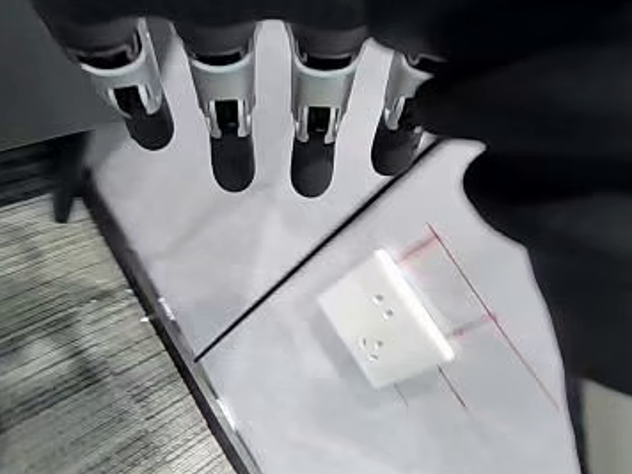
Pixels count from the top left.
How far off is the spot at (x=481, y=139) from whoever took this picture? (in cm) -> 6.6
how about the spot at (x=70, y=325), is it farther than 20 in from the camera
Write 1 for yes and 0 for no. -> 1
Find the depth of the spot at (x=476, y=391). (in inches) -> 15.8
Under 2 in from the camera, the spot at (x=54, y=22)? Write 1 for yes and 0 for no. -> 0
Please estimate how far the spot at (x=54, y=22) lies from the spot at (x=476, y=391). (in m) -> 0.375
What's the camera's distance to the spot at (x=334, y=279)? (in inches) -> 19.2
